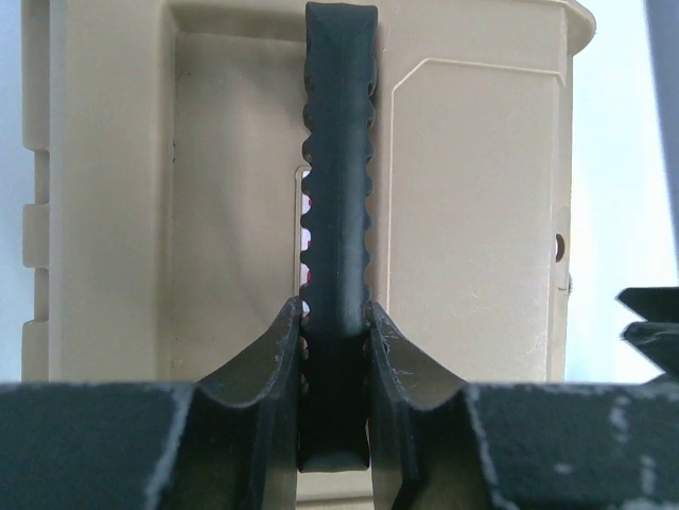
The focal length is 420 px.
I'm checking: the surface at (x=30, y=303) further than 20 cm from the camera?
yes

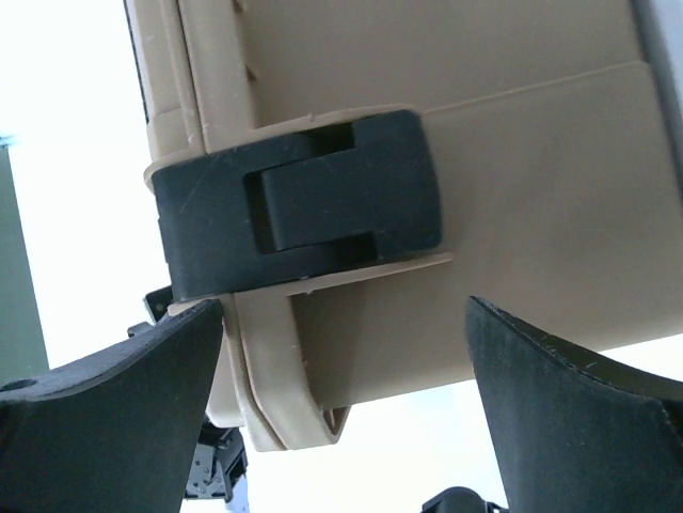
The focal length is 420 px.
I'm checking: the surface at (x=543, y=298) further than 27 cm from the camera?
no

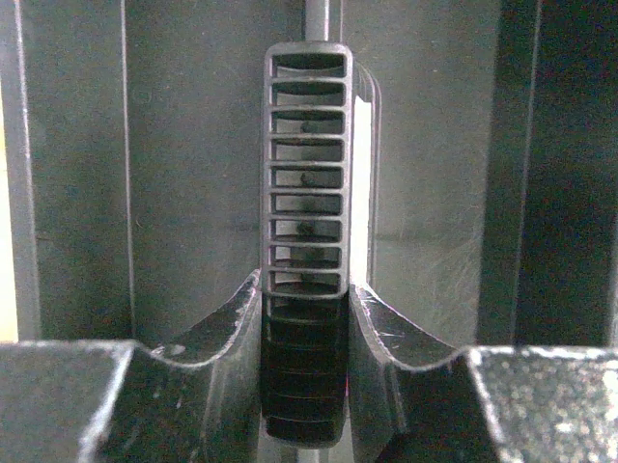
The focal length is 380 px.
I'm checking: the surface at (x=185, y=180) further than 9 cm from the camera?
yes

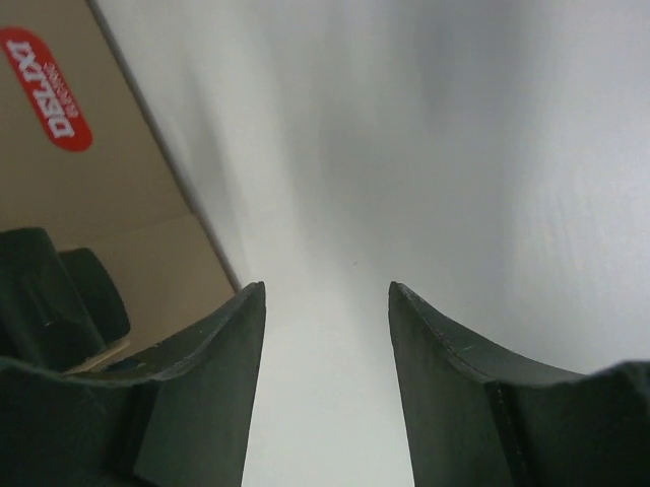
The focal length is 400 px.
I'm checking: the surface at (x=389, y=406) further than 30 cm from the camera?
no

